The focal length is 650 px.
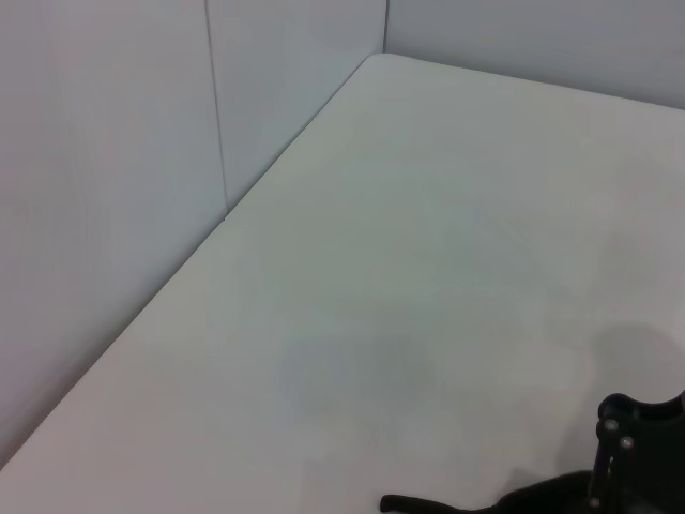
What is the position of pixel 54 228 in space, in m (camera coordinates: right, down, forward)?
(-0.166, -0.019, 0.389)

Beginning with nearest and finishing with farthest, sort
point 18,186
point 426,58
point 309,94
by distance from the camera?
point 18,186, point 309,94, point 426,58

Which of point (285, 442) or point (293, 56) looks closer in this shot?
point (285, 442)

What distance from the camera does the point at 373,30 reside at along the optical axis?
2.642ft

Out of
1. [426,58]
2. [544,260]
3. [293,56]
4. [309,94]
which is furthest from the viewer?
[426,58]

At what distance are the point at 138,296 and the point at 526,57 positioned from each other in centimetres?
55.4

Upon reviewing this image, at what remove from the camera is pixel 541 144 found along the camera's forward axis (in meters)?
0.684

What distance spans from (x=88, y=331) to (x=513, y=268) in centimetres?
33.1

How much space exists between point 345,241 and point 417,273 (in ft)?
0.231

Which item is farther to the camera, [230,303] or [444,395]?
[230,303]

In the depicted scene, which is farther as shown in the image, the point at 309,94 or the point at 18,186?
the point at 309,94

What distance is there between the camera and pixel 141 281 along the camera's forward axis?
1.619 feet

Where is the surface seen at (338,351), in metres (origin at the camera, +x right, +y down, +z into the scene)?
(0.002, 0.066, 0.467)

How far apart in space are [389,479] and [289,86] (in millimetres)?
386

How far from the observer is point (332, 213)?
58.8 centimetres

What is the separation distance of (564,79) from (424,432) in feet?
1.783

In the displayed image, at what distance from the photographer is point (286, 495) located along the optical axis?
38.5 centimetres

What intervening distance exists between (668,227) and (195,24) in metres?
0.435

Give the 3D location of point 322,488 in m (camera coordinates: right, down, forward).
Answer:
(-0.008, 0.136, 0.389)

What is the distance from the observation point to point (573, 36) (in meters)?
0.758

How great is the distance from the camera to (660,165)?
25.97 inches

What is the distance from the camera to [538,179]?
63.6cm

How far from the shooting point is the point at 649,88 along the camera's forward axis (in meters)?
0.763
